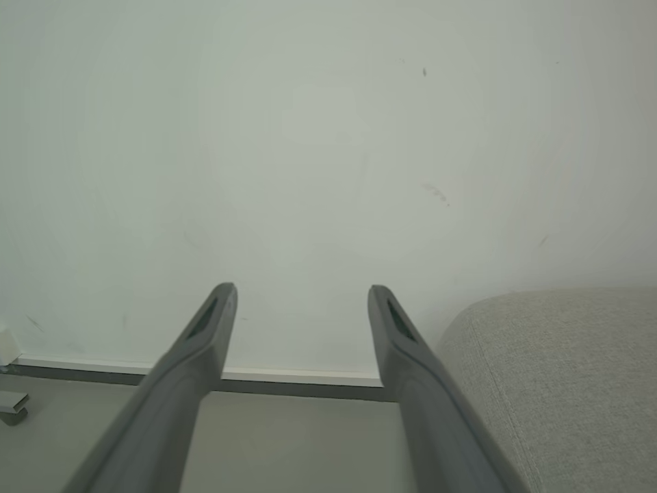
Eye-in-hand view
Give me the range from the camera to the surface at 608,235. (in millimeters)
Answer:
506 mm
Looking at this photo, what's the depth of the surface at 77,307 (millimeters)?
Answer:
686 mm
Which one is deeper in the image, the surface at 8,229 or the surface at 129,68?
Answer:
the surface at 8,229
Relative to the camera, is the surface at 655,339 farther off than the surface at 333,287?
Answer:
no
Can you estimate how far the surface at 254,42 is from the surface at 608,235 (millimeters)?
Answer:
573 mm
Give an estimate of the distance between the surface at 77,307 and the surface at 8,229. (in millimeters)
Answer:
204 mm
